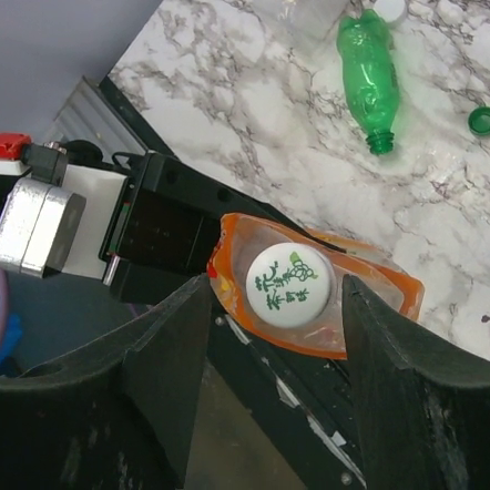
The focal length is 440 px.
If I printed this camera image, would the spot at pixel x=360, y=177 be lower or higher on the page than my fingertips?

Higher.

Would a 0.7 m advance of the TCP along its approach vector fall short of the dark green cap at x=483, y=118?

No.

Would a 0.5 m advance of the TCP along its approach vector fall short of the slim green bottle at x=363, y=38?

No.

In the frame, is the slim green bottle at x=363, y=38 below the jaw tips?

No.

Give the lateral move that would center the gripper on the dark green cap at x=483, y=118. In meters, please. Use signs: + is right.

+0.214

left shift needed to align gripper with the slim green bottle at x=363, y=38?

No.

